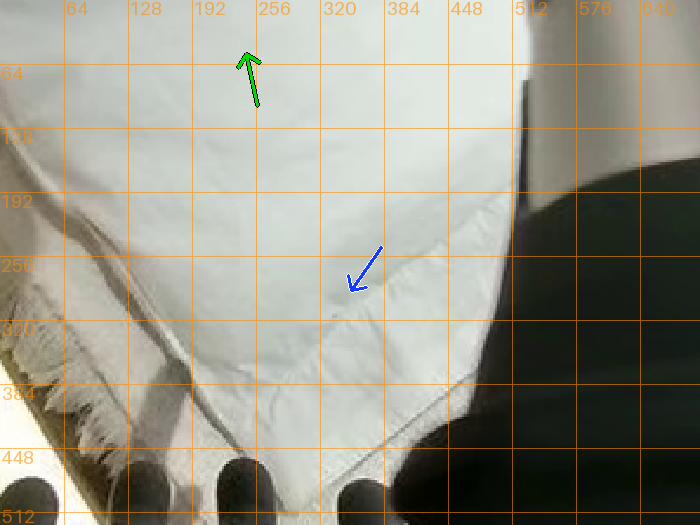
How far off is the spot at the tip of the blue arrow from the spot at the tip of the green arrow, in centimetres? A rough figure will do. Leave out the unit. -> 13
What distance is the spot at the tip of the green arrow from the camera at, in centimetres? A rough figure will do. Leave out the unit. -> 35
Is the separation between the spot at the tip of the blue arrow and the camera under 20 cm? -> no
